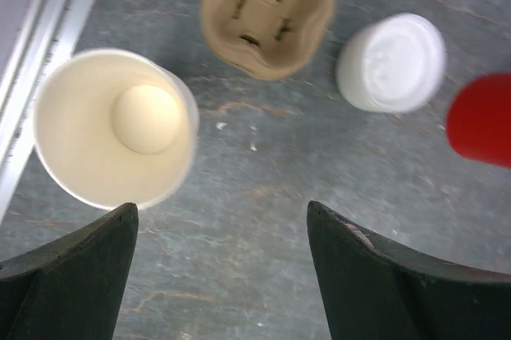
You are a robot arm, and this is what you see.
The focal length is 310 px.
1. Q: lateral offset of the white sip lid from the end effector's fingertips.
right 0.170 meters
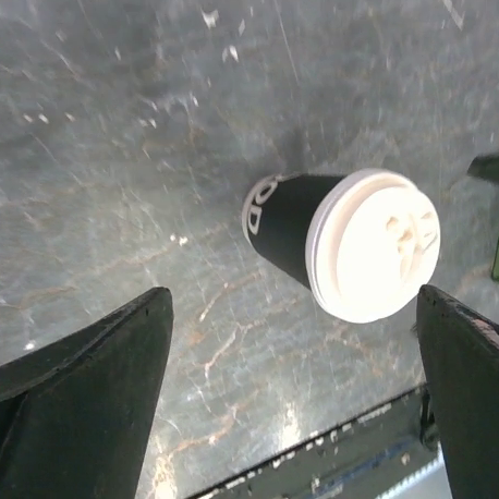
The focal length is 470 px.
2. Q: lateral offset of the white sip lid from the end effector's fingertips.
right 0.044 meters
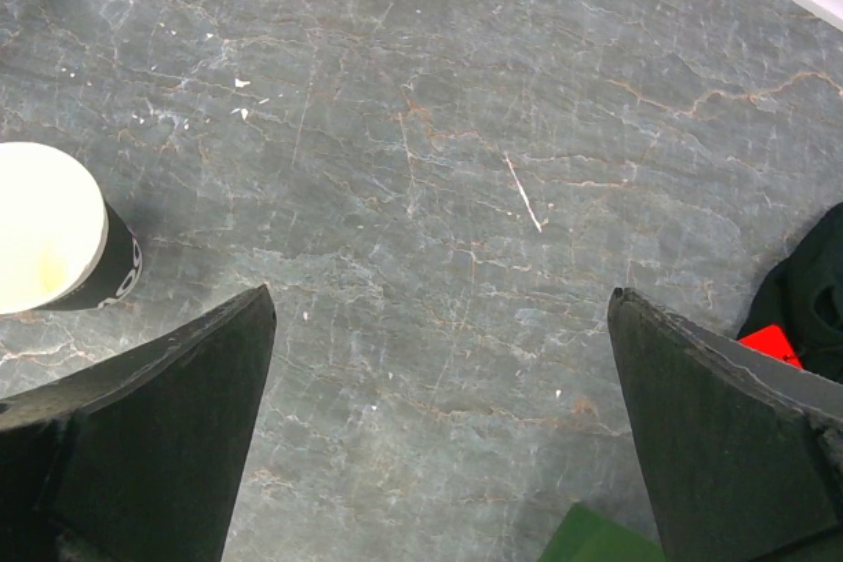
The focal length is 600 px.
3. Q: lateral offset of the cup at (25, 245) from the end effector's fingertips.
left 0.211 meters
